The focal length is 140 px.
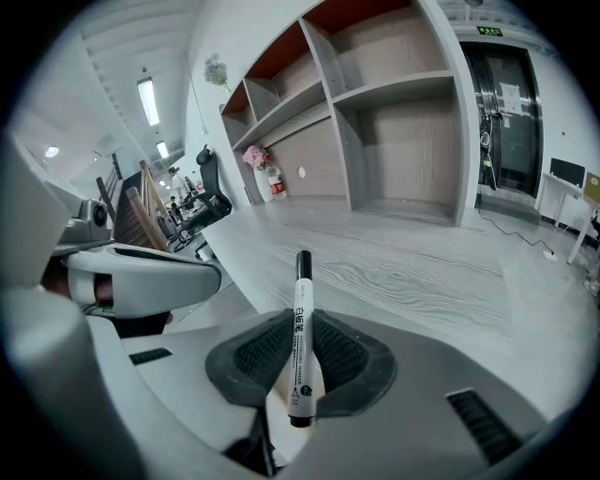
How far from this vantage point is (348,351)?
66 millimetres

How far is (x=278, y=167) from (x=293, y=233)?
0.505 metres

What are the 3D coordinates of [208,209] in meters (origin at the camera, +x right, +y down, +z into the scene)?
(-0.939, -0.320, 1.243)

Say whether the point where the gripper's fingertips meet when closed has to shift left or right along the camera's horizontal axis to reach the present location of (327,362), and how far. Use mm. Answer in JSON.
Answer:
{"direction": "right", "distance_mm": 24}

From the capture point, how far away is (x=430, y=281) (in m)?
0.132

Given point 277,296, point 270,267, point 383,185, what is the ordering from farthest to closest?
point 383,185, point 270,267, point 277,296

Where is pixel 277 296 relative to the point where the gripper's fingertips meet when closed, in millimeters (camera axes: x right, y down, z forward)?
(-28, 22, 77)

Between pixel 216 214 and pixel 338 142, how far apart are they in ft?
4.509

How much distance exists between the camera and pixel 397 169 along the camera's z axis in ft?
1.059

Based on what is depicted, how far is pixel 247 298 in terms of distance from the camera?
0.192m

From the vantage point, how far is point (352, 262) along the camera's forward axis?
0.658 ft

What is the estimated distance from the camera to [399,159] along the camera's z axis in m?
0.305

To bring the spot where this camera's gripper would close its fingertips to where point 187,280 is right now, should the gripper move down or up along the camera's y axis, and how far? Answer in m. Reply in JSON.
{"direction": "up", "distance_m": 0.027}

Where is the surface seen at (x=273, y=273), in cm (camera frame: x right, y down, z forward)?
(-4.9, 5.3, 22.8)

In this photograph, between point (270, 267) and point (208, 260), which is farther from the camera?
point (208, 260)

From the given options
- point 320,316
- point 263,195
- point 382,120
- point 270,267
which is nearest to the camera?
point 320,316

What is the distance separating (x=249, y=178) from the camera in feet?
2.381

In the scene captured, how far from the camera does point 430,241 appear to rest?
18.5 centimetres

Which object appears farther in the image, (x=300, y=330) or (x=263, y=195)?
(x=263, y=195)

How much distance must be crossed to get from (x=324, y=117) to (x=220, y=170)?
1472 millimetres

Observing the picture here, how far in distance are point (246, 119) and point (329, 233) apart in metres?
0.806

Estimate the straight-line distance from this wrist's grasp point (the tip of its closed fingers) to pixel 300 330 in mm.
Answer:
19

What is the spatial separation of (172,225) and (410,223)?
4.393m

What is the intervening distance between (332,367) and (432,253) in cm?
20.5

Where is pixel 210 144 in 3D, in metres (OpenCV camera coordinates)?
(-1.046, -1.098, 1.251)

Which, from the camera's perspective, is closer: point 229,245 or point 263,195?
point 229,245

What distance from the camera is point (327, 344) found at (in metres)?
0.083
